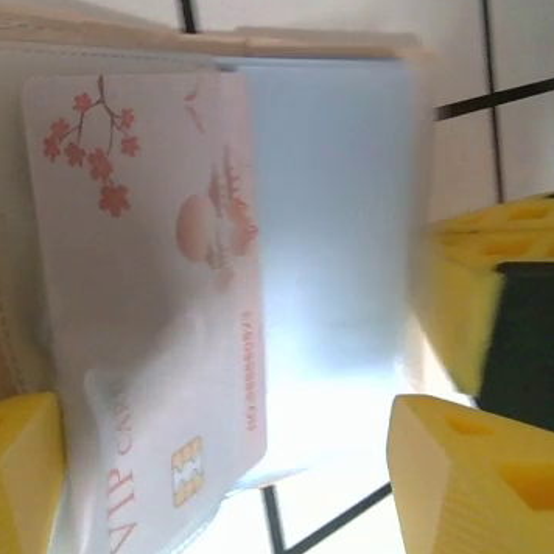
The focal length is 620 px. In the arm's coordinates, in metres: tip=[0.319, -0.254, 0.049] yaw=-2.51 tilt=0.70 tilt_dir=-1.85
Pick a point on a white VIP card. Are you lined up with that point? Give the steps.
White VIP card: at (143, 273)
Where the gripper would land if lowered vertically: (162, 382)
Gap right in the picture ≈ -0.004 m
Gap up in the picture ≈ 0.020 m
Picture right, in the arm's axes = (cos(yaw), sin(yaw)) = (cos(-2.51), sin(-2.51)) = (-0.807, -0.590)
Picture up, in the arm's axes = (-sin(yaw), cos(yaw)) = (0.590, -0.807)
Move = gap right × picture right + gap up × picture up = -0.004 × (-0.807, -0.590) + 0.020 × (0.590, -0.807) = (0.015, -0.014) m
New position = tip + move = (0.319, -0.254) + (0.015, -0.014) = (0.334, -0.268) m
Length of the move = √(0.015² + (-0.014)²) = 0.021 m
Lined up (within 0.02 m)? 0.021 ≥ 0.02, so no
